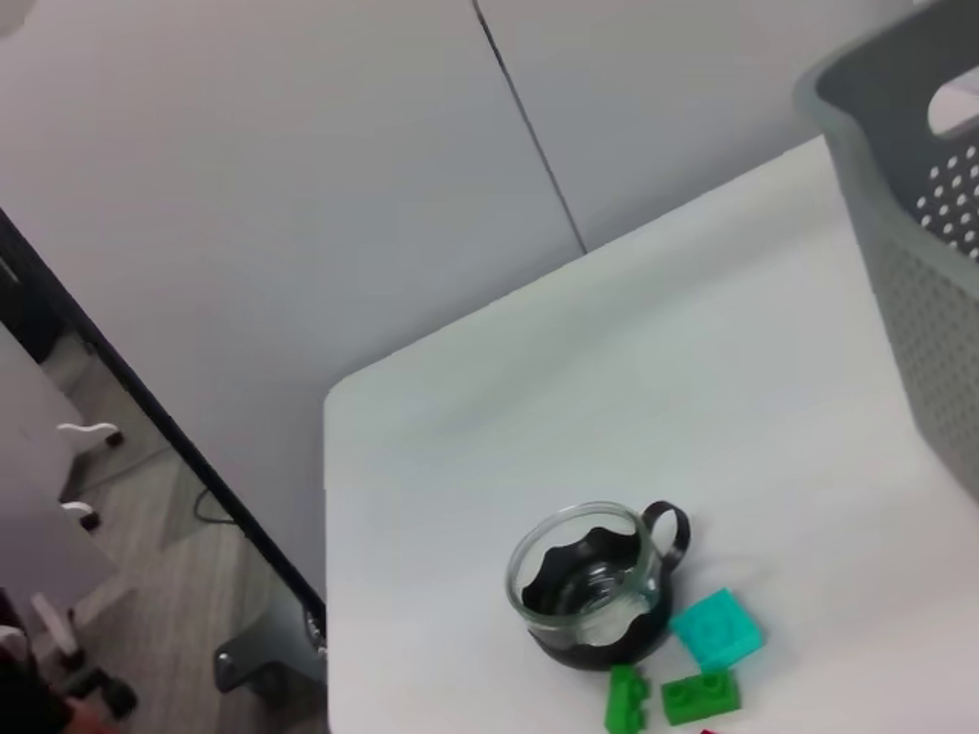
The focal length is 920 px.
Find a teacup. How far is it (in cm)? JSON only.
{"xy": [592, 584], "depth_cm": 46.6}
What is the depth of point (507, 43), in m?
0.736
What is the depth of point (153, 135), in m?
0.716
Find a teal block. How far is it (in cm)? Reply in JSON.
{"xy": [716, 630], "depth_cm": 42.0}
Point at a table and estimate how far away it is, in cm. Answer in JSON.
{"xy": [614, 415], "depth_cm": 59.9}
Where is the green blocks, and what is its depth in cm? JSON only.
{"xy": [669, 698], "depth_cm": 40.0}
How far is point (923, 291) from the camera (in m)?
0.361
